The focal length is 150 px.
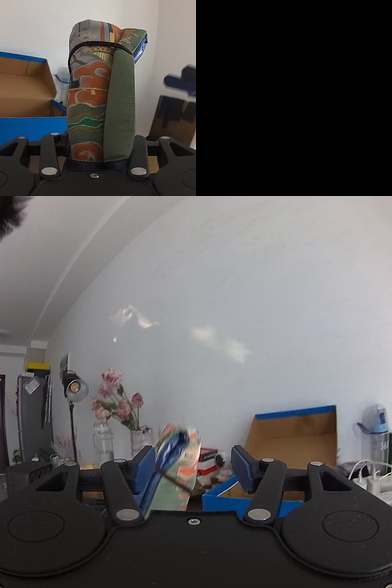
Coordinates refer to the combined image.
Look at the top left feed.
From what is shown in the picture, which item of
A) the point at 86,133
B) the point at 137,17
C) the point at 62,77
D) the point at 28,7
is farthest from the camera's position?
the point at 137,17

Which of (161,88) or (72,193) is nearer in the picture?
(72,193)

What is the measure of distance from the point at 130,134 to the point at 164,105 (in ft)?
4.160

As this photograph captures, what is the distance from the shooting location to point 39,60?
0.655 meters

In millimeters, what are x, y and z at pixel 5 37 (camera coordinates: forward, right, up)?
(560, -418, 268)

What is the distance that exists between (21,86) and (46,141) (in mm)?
543

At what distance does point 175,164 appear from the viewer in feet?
0.206

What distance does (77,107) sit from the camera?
8.9 centimetres

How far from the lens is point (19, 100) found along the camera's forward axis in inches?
18.88

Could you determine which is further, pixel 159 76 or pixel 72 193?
pixel 159 76

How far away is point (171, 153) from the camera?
0.241ft

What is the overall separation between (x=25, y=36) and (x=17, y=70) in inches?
6.71

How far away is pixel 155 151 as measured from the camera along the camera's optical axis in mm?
92

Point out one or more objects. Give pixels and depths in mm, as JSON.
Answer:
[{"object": "shopping bag", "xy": [100, 92], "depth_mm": 91}, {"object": "plain green strap", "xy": [120, 106], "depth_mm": 83}, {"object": "open blue box", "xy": [23, 127], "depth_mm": 300}]

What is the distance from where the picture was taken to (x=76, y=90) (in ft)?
0.299

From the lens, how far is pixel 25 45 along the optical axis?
0.631 meters

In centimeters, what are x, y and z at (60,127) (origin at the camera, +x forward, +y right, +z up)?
(37.2, -9.5, -7.5)

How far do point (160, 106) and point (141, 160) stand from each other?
1.299 m
